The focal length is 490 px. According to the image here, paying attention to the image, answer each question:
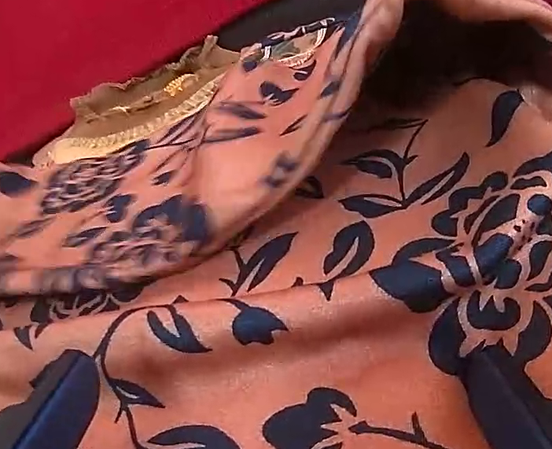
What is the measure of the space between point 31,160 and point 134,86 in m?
0.148

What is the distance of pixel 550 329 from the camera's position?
10.6 cm

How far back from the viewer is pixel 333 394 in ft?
0.383

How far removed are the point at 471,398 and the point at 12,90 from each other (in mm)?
471

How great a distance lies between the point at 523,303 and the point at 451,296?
0.065ft

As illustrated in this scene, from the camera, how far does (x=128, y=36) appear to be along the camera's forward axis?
0.367 metres

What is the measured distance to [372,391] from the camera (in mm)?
114

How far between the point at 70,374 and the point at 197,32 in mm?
317

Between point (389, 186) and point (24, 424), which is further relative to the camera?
point (389, 186)

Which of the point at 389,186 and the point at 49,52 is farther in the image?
the point at 49,52

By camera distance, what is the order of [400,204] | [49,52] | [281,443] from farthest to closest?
[49,52], [400,204], [281,443]

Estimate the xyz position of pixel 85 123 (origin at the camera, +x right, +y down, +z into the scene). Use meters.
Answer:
(-0.160, -0.084, 0.379)

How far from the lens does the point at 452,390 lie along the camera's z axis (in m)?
0.108

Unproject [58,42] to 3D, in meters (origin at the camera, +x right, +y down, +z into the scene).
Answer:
(-0.199, -0.164, 0.388)

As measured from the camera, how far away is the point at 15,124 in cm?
42.4

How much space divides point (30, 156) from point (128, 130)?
162mm

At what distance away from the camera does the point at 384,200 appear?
0.504 feet

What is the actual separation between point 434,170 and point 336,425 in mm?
86

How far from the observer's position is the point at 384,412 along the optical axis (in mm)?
110

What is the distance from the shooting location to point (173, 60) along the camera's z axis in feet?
1.225

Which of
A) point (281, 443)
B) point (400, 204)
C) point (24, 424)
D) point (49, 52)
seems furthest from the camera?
point (49, 52)

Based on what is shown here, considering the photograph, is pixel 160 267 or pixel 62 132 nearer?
pixel 160 267

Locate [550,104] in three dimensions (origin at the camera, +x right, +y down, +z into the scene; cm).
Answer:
(9.2, -3.9, 14.0)
